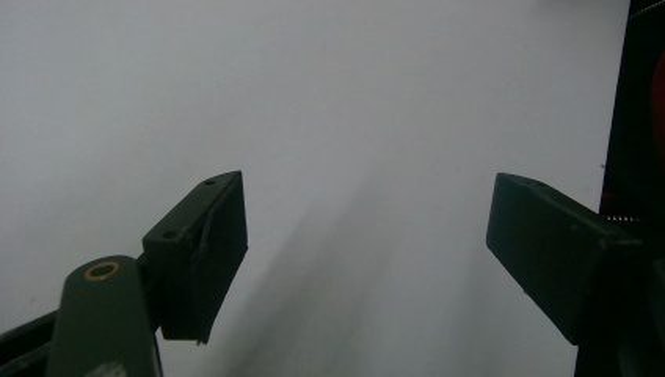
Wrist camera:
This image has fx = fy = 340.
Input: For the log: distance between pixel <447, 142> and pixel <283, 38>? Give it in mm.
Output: It comes to 108 millimeters.
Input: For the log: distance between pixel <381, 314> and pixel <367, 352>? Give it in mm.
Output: It comes to 15 millimeters.
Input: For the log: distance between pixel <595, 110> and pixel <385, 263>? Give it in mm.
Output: It comes to 158 millimeters.
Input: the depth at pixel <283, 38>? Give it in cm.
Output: I'd estimate 19.3 centimeters.
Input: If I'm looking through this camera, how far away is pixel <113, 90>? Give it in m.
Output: Its depth is about 0.165 meters.
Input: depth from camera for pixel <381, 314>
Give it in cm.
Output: The camera is 13.2 centimeters from pixel <381, 314>.
